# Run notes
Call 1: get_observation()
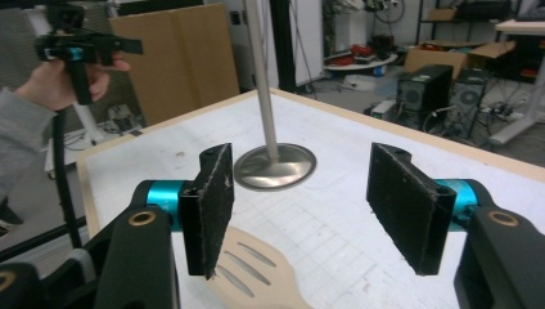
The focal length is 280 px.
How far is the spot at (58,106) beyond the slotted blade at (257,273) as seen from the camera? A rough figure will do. 0.18 meters.
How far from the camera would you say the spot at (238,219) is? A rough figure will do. 0.39 meters.
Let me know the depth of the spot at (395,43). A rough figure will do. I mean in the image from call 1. 3.44 meters.
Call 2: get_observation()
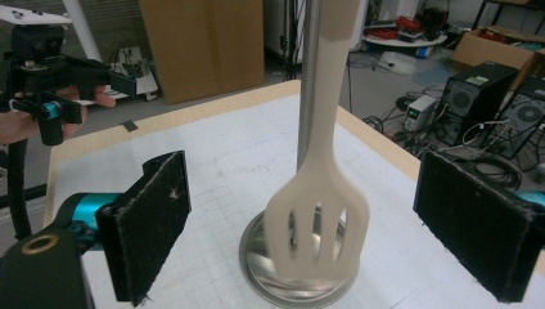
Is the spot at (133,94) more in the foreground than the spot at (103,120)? Yes.
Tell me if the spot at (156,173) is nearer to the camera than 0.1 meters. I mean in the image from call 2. Yes.
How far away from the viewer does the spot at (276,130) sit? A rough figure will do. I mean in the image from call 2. 0.56 meters.
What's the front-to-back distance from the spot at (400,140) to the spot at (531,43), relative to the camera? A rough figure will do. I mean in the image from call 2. 0.49 meters.
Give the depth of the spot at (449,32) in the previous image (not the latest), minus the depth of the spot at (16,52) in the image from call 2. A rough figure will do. 2.77 meters.
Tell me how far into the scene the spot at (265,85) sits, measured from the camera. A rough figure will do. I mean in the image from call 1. 0.41 meters.
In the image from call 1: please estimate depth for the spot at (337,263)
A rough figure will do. 0.31 meters.
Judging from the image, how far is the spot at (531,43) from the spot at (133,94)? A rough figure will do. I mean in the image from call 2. 2.83 meters.
